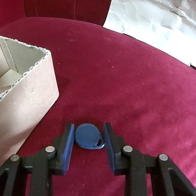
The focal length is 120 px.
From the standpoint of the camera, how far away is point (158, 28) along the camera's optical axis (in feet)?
0.768

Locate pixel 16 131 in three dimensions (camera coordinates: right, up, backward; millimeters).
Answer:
(-73, -31, -88)

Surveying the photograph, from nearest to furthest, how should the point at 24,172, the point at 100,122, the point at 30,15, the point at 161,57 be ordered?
the point at 24,172, the point at 100,122, the point at 161,57, the point at 30,15

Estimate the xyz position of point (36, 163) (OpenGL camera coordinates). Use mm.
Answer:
(-37, -41, -59)

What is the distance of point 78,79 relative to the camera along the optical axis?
16.0 cm

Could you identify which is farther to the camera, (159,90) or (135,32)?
(135,32)

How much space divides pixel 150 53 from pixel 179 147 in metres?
0.185

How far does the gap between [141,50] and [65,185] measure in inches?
10.07

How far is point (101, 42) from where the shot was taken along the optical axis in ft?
0.739

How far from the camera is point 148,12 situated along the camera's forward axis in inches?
8.71

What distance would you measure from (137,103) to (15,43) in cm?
16.4

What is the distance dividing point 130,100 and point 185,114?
0.309ft

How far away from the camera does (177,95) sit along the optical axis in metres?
0.163

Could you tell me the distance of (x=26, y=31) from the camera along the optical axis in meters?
0.249

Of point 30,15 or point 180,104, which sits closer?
point 180,104

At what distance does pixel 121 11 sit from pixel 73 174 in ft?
1.107

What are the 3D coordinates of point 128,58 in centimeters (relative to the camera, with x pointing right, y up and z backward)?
(5.4, 7.0, -20.1)

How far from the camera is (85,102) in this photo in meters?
0.141

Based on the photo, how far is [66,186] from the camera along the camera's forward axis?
8.8 centimetres

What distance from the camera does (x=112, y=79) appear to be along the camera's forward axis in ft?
0.547

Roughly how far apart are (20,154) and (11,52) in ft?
0.417

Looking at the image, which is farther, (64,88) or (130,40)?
(130,40)

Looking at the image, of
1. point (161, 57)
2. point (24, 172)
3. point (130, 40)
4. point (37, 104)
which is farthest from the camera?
point (130, 40)
